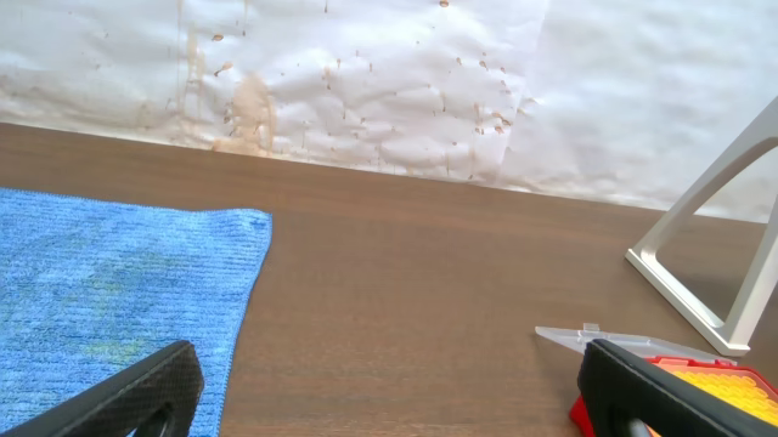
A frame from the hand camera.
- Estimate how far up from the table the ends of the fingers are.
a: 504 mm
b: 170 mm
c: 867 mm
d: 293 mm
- b
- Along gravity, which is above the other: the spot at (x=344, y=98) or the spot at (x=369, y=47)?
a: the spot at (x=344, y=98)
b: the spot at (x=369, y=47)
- b
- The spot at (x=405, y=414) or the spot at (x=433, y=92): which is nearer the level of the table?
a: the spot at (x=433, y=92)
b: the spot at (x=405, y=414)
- b
